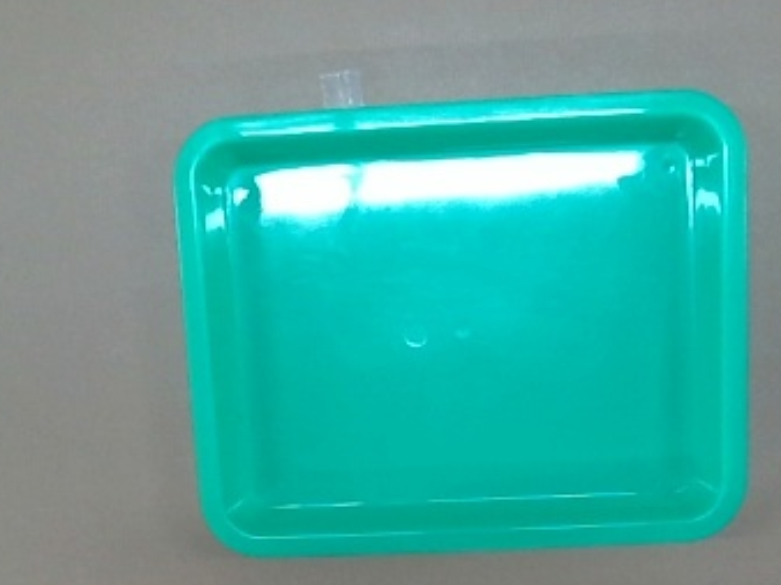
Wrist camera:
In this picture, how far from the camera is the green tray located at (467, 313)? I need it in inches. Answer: 21.9 inches
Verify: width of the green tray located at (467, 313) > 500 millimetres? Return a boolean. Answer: false
